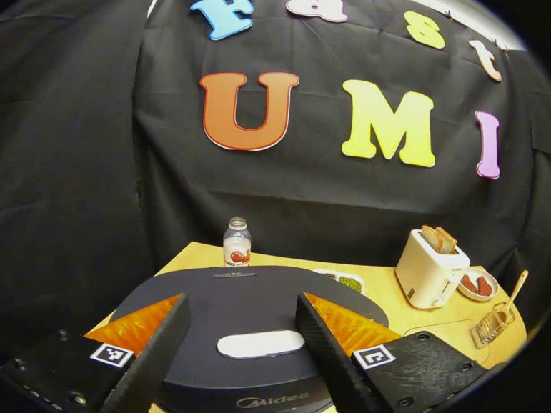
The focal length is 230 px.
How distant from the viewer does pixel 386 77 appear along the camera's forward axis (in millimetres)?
592

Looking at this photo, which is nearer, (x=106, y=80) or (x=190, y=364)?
(x=190, y=364)

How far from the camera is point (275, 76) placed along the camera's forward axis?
61.5cm

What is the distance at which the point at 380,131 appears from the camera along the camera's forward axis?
65.3 cm

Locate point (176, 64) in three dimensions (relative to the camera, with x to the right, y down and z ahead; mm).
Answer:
(-331, -565, 592)

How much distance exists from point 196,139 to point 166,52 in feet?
1.366

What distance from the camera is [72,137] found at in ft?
1.454

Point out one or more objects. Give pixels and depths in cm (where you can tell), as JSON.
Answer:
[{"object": "wooden table", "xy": [425, 324], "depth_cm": 38.6}, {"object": "clear chopstick holder", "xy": [489, 327]}, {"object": "small clear bottle", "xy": [236, 243]}, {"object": "white toaster", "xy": [429, 270], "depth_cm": 42.7}, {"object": "rice cooker", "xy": [246, 316]}, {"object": "wooden spoon", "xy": [516, 291]}]

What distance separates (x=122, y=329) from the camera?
8.1 centimetres

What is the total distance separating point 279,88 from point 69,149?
2.243 ft

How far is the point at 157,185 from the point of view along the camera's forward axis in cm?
75.5

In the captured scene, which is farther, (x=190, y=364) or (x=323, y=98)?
(x=323, y=98)

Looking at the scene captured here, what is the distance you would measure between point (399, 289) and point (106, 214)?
0.954 m

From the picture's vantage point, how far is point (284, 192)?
28.52 inches

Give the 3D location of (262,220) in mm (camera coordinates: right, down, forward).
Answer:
(-43, 53, 759)

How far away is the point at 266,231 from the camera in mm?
770

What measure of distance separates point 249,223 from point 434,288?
61.0 centimetres

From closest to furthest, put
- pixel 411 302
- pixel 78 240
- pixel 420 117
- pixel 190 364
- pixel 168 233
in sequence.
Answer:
pixel 190 364 < pixel 411 302 < pixel 78 240 < pixel 420 117 < pixel 168 233
